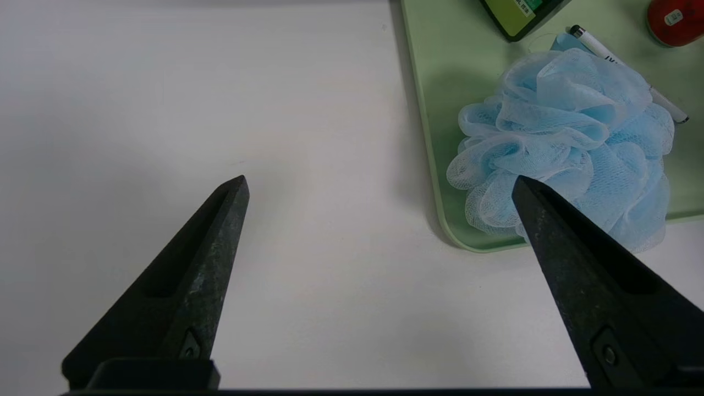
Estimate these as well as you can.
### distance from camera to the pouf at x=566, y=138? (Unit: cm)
19.9 cm

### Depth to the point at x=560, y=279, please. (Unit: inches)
3.6 in

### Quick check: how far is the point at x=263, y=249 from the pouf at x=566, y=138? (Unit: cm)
21.1 cm

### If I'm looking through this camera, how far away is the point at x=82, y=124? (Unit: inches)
10.1 in

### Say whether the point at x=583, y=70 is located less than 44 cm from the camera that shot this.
Yep

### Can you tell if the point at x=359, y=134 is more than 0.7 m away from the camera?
Nope

